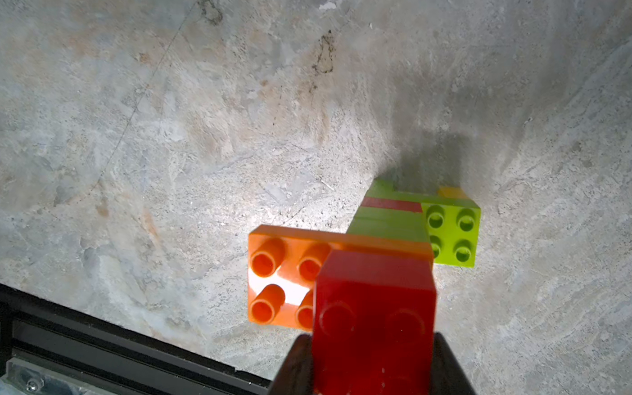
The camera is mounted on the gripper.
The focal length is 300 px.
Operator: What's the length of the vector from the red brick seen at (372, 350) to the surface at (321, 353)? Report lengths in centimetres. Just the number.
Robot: 1.4
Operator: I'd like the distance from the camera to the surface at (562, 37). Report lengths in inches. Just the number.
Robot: 6.7
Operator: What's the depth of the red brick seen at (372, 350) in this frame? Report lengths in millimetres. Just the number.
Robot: 82
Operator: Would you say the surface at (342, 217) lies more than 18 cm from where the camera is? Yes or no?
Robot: yes
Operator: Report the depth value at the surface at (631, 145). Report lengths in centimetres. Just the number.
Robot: 17.6
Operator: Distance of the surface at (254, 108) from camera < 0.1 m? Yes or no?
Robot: no
